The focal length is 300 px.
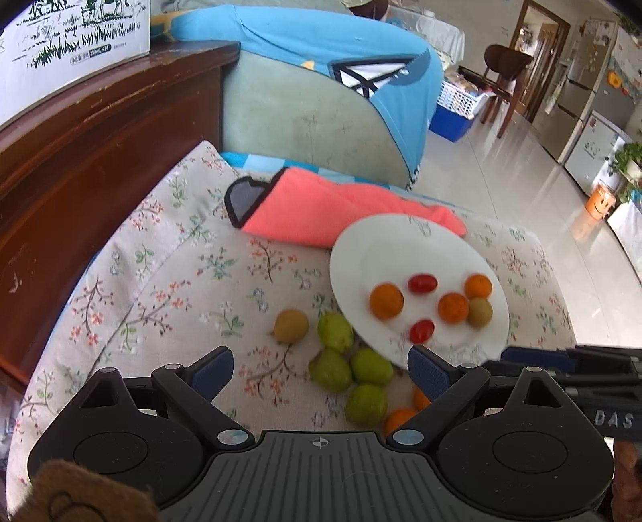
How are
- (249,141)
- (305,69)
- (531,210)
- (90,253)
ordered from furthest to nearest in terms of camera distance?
(531,210), (249,141), (305,69), (90,253)

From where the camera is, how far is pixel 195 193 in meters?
0.330

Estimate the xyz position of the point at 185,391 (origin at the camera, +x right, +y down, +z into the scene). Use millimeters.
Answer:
(-43, 35, 82)

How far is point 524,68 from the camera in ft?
4.708

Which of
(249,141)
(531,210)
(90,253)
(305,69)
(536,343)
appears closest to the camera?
(90,253)

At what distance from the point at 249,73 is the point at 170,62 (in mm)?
173

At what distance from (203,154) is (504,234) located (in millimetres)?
467

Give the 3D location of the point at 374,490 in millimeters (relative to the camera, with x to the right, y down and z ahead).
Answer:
(10, 38, 43)

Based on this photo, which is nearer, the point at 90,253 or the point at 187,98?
the point at 90,253

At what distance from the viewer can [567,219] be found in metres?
1.358

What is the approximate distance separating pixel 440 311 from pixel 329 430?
151 millimetres

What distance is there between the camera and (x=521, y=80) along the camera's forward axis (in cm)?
153.2

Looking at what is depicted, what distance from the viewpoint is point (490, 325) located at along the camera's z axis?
0.902 ft

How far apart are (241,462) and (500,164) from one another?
2.020 meters

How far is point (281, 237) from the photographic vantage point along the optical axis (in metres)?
0.305

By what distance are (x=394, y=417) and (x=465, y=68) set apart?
9.051 feet

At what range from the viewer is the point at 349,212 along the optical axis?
1.094ft

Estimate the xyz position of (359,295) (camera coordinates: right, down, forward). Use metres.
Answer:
(0.034, 0.016, 0.271)

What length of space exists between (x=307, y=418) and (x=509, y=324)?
9.90 inches

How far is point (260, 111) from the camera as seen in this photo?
40.4cm

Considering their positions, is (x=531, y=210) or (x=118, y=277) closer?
(x=118, y=277)

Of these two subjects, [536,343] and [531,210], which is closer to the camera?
[536,343]

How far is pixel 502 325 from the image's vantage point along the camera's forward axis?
0.901 feet
